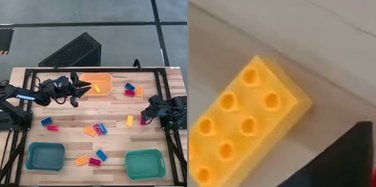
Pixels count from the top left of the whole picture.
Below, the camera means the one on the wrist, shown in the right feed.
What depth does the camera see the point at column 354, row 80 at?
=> 7.7 inches.
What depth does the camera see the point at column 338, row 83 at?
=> 7.8 inches.
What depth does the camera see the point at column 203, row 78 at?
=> 9.5 inches.
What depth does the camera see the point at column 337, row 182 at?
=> 2.7 inches.
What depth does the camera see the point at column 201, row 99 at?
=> 9.5 inches.
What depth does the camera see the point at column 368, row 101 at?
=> 7.5 inches.
